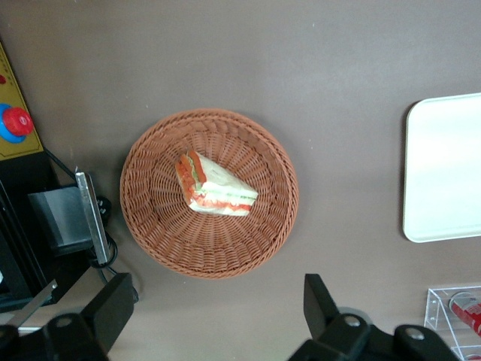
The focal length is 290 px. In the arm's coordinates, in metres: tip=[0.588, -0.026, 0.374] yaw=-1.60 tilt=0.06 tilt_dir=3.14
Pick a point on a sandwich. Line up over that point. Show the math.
Sandwich: at (212, 186)
Spot straight below the gripper: (233, 170)
Offset right in the picture ≈ -0.027 m
Offset up in the picture ≈ -0.004 m
Picture right, in the arm's axes = (cos(yaw), sin(yaw)) = (cos(-1.60), sin(-1.60)) = (-0.029, -1.000)
Picture up, in the arm's axes = (-sin(yaw), cos(yaw)) = (1.000, -0.029)
Move = offset right × picture right + offset up × picture up = -0.027 × (-0.029, -1.000) + (-0.004) × (1.000, -0.029) = (-0.003, 0.027) m
Goal = tip + move = (0.588, -0.026) + (-0.003, 0.027) = (0.585, 0.001) m
Length of the move = √((-0.003)² + 0.027²) = 0.027 m
Already lined up (within 0.02 m)? 0.027 ≥ 0.02, so no
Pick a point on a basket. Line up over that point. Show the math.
Basket: at (150, 234)
Spot straight below the gripper: (233, 170)
Offset right in the picture ≈ -0.147 m
Offset up in the picture ≈ -0.110 m
Picture right, in the arm's axes = (cos(yaw), sin(yaw)) = (cos(-1.60), sin(-1.60)) = (-0.029, -1.000)
Picture up, in the arm's axes = (-sin(yaw), cos(yaw)) = (1.000, -0.029)
Move = offset right × picture right + offset up × picture up = -0.147 × (-0.029, -1.000) + (-0.110) × (1.000, -0.029) = (-0.106, 0.150) m
Goal = tip + move = (0.588, -0.026) + (-0.106, 0.150) = (0.482, 0.124) m
Length of the move = √((-0.106)² + 0.150²) = 0.184 m
Already lined up (within 0.02 m)? 0.184 ≥ 0.02, so no
